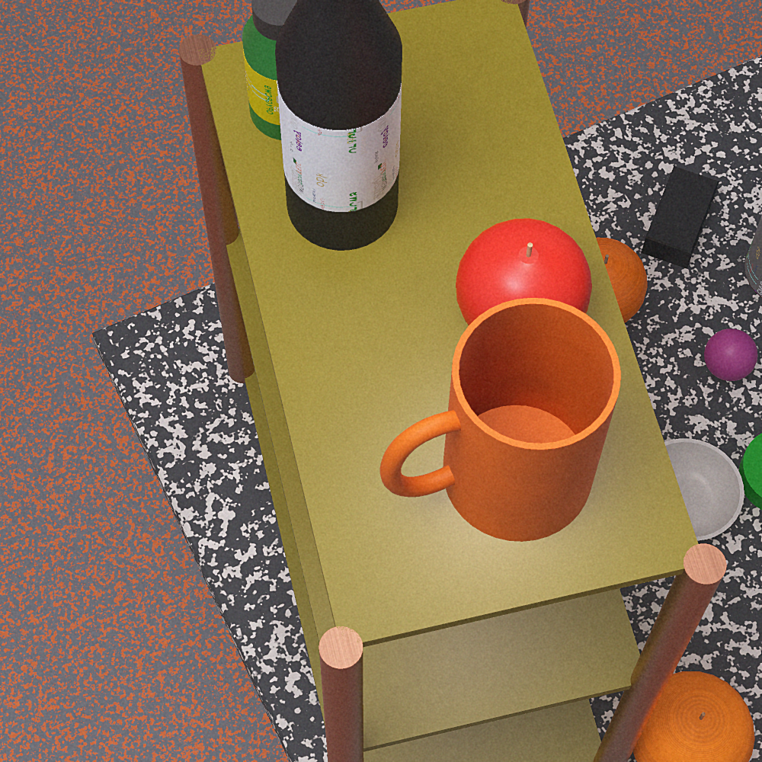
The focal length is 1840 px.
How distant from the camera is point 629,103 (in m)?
2.528

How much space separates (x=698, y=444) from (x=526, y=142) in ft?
1.374

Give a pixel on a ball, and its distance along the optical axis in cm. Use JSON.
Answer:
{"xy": [731, 354], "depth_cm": 137.3}

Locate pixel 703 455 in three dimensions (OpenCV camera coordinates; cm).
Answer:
(23.8, 5.5, 136.1)

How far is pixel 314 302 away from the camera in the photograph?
3.169 ft

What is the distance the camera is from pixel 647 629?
1.320 m

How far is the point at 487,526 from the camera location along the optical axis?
0.902 meters

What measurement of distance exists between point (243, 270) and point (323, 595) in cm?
23.0

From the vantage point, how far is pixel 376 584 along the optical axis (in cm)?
89.9

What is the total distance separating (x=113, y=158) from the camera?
2.484 meters

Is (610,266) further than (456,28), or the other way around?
(610,266)

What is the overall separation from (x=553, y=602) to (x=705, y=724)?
0.355 metres

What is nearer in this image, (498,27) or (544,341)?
(544,341)

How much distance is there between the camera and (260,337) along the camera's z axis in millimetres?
1183

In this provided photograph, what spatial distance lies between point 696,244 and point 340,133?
2.065 ft

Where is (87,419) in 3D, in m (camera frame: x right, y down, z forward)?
(-0.369, 0.048, 2.317)

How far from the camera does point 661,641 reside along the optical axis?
99.3 cm

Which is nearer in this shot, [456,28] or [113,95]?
[456,28]
